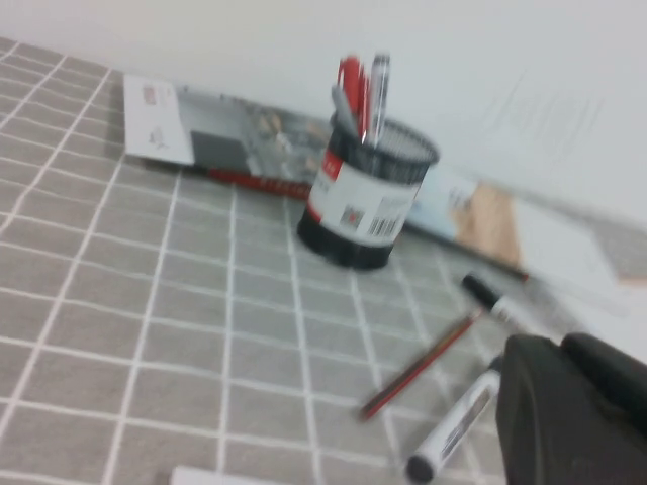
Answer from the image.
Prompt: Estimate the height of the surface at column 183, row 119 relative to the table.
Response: 0.7 in.

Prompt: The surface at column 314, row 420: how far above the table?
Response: 0.0 in.

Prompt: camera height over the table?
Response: 9.1 in.

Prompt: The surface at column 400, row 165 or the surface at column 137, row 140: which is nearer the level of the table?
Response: The surface at column 137, row 140.

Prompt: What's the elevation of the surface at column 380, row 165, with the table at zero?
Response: 3.5 in.

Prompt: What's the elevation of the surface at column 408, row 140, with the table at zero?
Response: 3.7 in.

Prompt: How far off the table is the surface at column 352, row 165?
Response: 3.2 in.

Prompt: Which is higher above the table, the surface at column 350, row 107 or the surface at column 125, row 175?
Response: The surface at column 350, row 107.

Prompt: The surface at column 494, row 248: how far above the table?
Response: 0.7 in.

